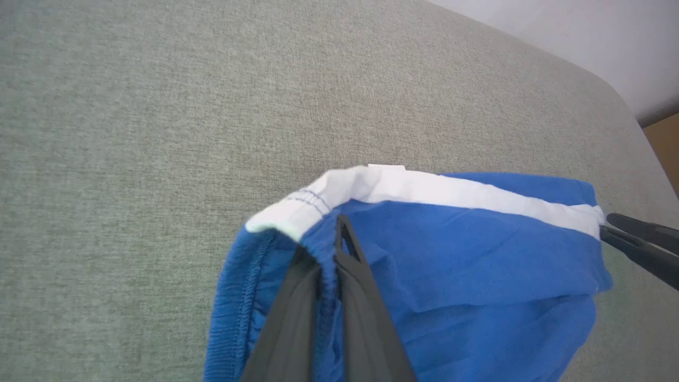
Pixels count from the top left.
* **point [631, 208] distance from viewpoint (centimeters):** 28
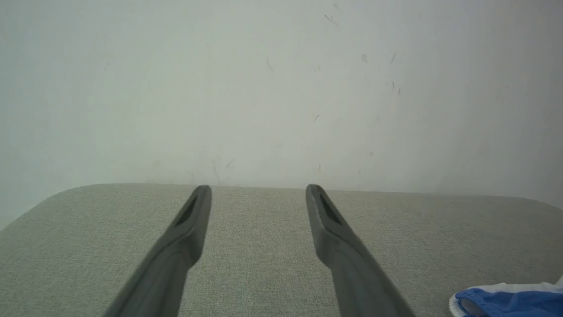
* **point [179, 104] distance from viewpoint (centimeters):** 53
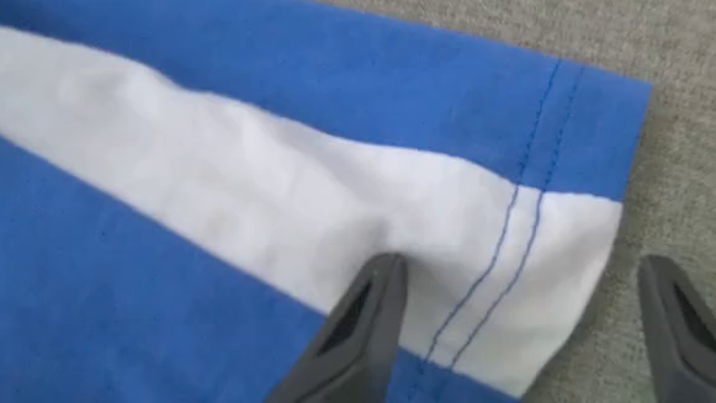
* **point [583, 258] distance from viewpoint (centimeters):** 10
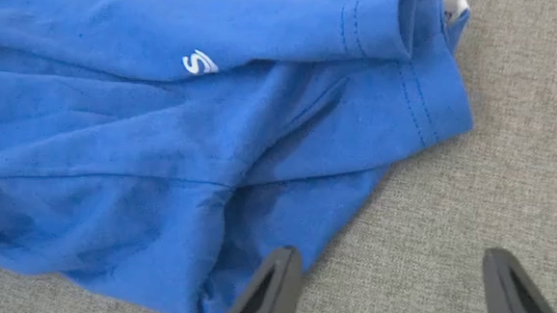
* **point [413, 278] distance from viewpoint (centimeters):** 16
